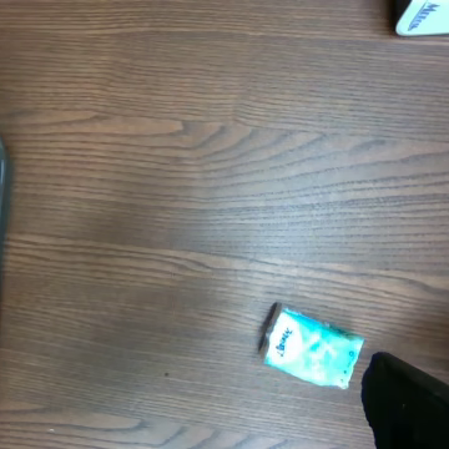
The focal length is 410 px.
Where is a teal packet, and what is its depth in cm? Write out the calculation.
Location: (312, 349)
Edge pixels: (267, 331), (353, 367)
Span in pixels = sqrt((353 - 267)^2 + (367 - 331)^2) = 93 px
Real span ≈ 7.6 cm
Depth = focal length * real span / span in pixels = 410 * 7.6 / 93 = 33.5 cm
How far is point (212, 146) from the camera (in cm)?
38.3
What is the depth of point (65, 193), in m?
0.393
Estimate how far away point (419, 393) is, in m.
0.074
